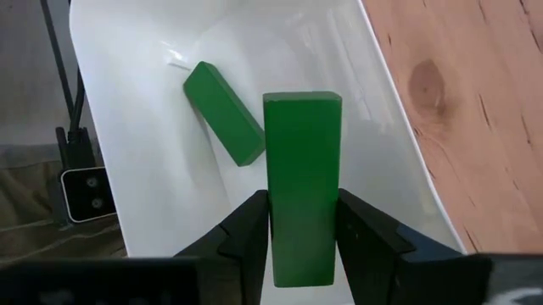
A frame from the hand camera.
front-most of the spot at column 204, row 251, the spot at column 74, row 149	the spot at column 204, row 251
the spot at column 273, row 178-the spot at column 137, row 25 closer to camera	the spot at column 273, row 178
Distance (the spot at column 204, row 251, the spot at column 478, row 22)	16 cm
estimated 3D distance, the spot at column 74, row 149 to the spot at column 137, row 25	14 cm
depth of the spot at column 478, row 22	13 cm
